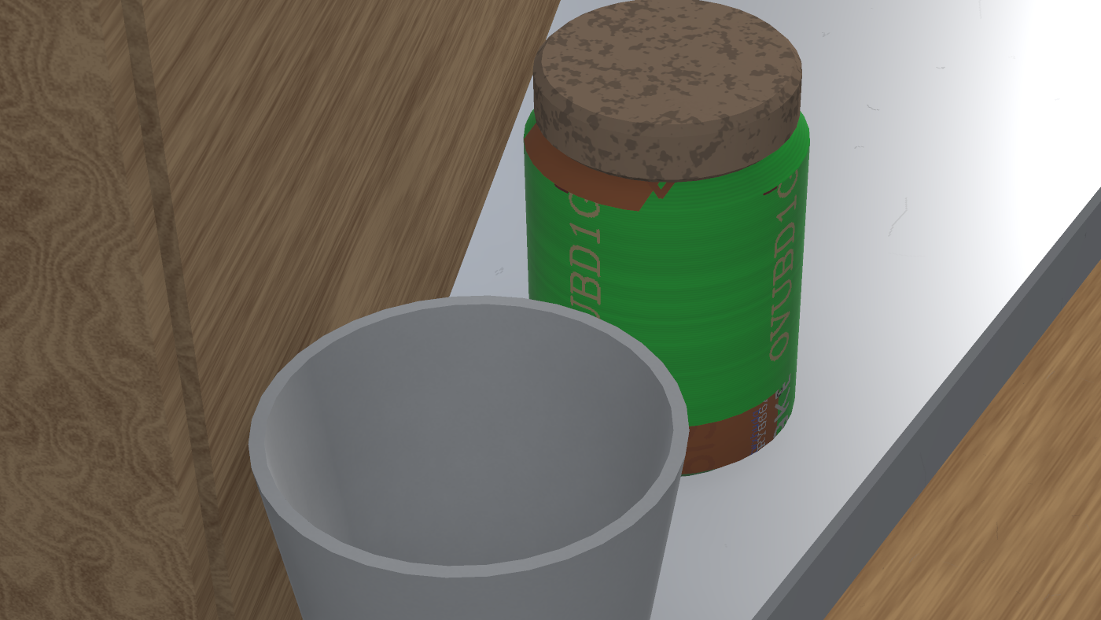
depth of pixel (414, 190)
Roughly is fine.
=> 538 millimeters
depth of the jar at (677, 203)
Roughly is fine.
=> 476 millimeters
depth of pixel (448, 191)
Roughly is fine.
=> 578 millimeters
